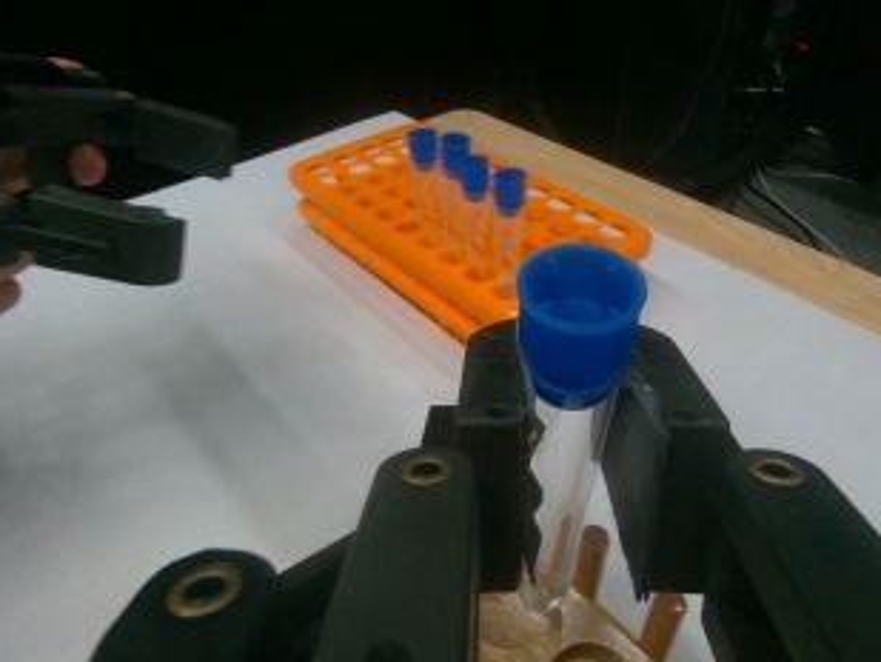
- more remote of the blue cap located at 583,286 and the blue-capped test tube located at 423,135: The blue-capped test tube
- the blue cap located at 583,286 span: 0.020 m
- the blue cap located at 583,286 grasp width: 0.014 m
